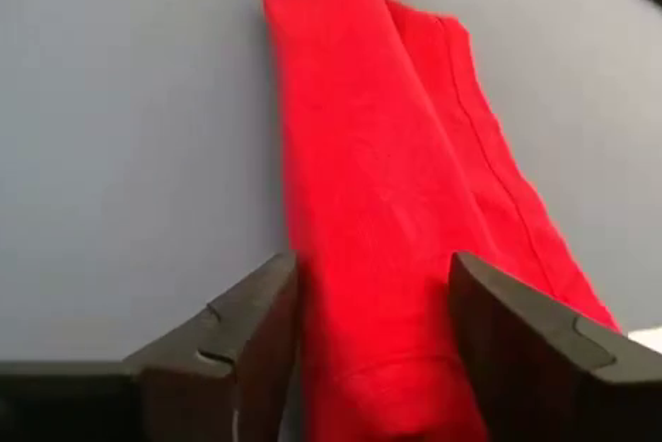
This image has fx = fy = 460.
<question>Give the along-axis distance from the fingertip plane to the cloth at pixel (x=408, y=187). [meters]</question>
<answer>0.021</answer>
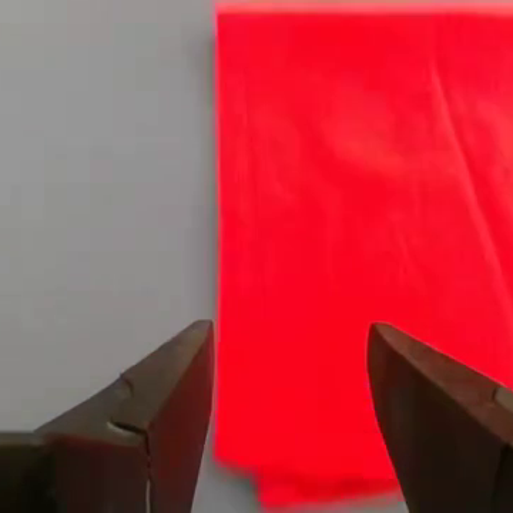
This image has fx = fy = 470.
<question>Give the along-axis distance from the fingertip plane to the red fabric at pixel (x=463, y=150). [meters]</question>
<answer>0.109</answer>
